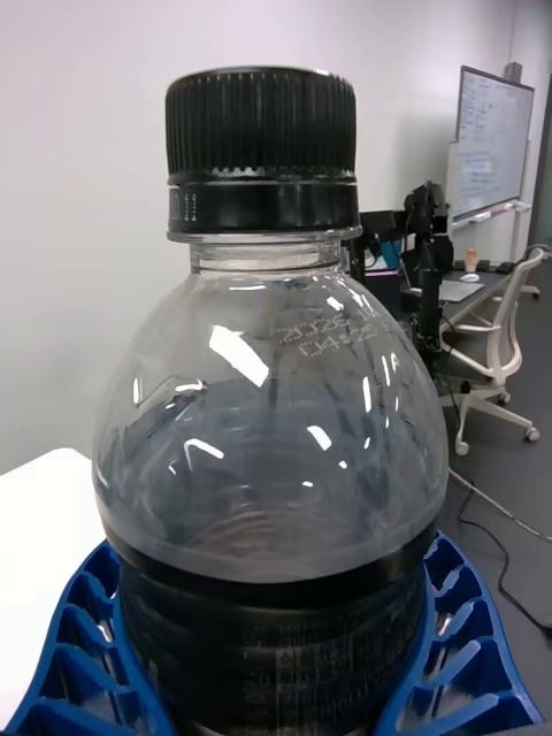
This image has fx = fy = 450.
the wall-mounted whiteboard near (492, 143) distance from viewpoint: 10.8 ft
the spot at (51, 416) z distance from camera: 5.1 ft
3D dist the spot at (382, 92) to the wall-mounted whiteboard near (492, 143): 3.9 ft
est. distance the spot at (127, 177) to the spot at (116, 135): 0.4 ft
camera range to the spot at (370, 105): 8.4 ft
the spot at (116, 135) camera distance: 4.9 ft
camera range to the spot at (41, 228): 4.6 ft
